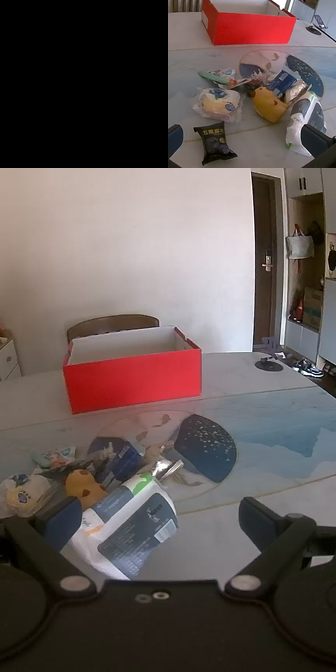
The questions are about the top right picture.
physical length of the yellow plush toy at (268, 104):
7.6 cm
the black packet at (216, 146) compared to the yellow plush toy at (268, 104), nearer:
the black packet
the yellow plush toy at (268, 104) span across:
4.8 cm
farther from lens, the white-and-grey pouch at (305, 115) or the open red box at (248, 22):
the open red box
